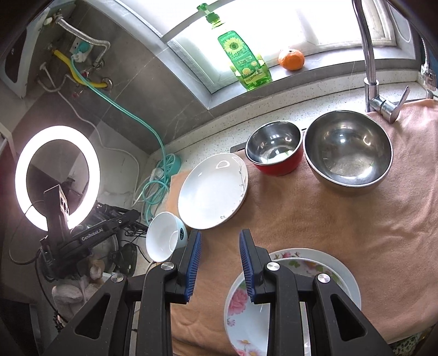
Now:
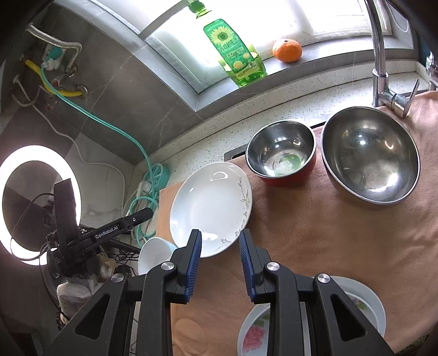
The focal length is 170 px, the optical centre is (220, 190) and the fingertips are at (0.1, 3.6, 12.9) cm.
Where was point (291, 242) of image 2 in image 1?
[277, 220]
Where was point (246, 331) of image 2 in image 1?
[232, 294]
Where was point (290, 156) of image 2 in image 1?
[282, 150]
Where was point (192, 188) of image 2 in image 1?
[199, 174]
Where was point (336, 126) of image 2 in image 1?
[319, 125]
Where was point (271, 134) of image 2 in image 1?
[268, 132]
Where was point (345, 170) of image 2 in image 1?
[324, 161]
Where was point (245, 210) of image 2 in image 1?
[242, 192]
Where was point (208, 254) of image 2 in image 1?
[207, 227]
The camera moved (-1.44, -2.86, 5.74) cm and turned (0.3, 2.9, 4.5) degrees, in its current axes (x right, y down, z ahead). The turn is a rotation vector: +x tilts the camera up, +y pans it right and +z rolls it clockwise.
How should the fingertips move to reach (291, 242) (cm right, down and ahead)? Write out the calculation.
Same point in image 1: (277, 220)
Lens distortion: too large to triangulate
Estimated depth ≈ 21.6 cm
Right of the camera ≈ 10.0 cm
Down from the camera ≈ 7.3 cm
From the fingertips = (right, down, depth) − fingertips = (10.0, 7.3, 21.6) − (0.1, 3.6, 12.9) = (9.9, 3.7, 8.7) cm
Between the fingers? no
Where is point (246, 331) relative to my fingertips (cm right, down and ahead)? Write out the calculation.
Same point in image 1: (232, 294)
Lens distortion: too large to triangulate
Estimated depth ≈ 15.8 cm
Right of the camera ≈ 3.4 cm
Down from the camera ≈ 18.0 cm
From the fingertips = (right, down, depth) − fingertips = (3.4, 18.0, 15.8) − (0.1, 3.6, 12.9) = (3.3, 14.4, 2.9) cm
Between the fingers? no
